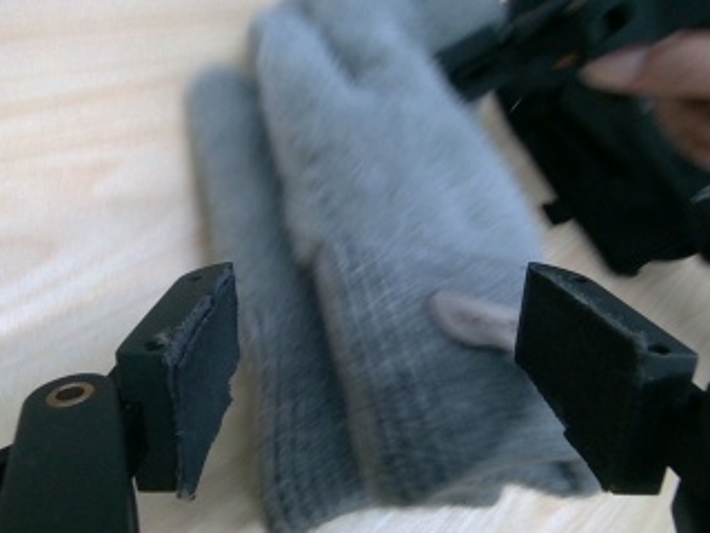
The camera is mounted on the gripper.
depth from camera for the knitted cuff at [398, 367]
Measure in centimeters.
13.2
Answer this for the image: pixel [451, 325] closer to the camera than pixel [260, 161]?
Yep.
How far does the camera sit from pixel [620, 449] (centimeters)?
7.4
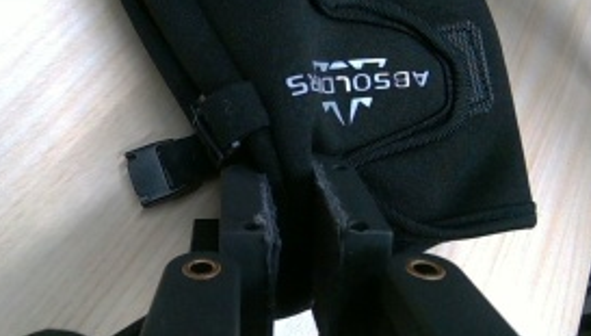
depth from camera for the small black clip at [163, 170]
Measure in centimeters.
10.7
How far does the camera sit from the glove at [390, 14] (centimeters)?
11.3
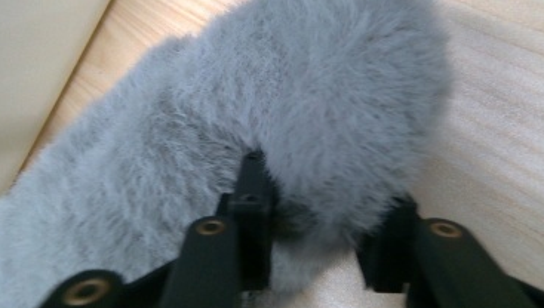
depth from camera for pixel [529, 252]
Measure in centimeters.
9.2
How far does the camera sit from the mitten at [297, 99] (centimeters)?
8.5
